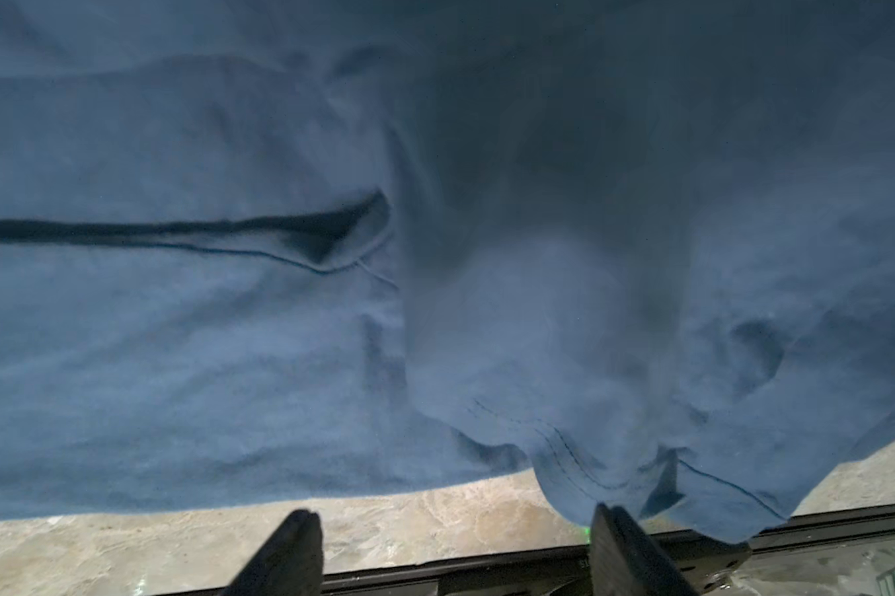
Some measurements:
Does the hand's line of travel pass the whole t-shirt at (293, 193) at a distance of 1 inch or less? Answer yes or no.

No

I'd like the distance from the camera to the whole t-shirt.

4.3 inches

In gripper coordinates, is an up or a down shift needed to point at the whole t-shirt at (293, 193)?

Up

